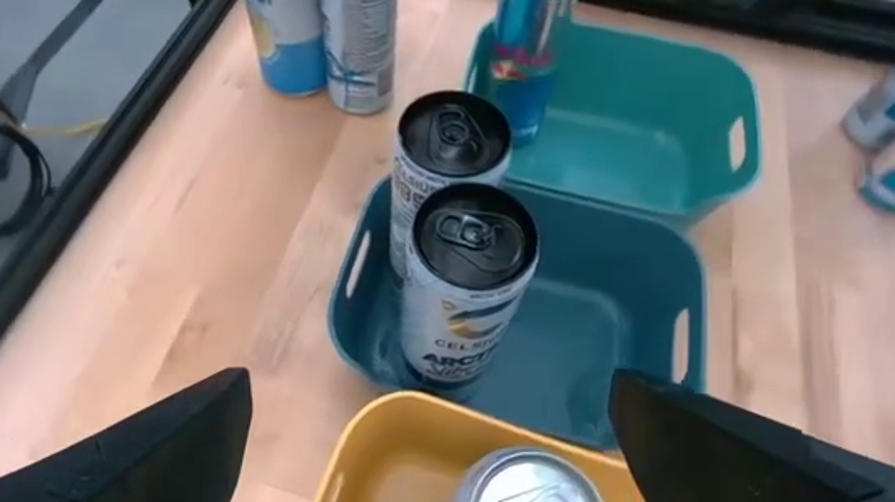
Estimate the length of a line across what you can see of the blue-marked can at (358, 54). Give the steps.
True size ~ 5.2 cm
Opposite edges: (326, 54), (393, 54)
Apparent size = 393 - 326 = 67 px
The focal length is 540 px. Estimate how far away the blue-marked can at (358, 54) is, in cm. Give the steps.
Depth = focal length * true size / apparent size = 540 * 5.2 / 67 = 41.9 cm
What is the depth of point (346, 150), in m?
0.45
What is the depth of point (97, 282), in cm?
38.8
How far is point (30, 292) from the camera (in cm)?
38.1
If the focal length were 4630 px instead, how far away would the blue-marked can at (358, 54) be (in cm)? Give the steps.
Depth = focal length * true size / apparent size = 4630 * 5.2 / 67 = 359.3 cm
